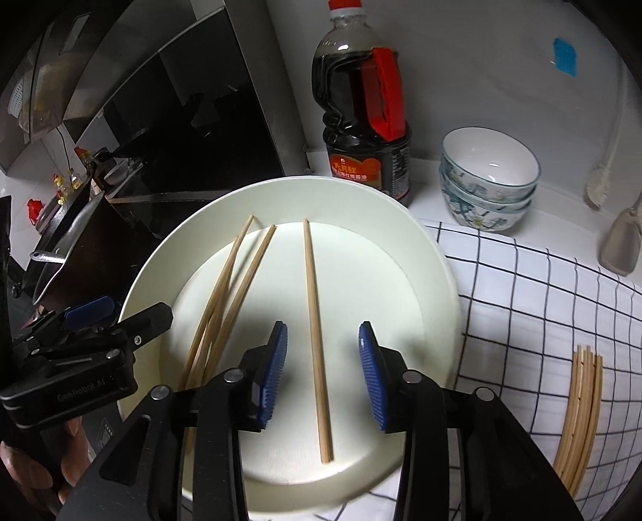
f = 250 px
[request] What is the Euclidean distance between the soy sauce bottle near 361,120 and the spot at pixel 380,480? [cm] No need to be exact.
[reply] 28
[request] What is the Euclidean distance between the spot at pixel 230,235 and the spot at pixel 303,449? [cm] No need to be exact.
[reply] 24
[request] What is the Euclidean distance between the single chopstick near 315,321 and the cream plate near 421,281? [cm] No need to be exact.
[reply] 9
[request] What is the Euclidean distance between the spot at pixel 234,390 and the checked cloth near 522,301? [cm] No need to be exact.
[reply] 26
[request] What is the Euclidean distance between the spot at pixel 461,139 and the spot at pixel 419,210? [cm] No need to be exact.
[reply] 11
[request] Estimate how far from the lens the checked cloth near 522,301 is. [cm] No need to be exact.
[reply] 19
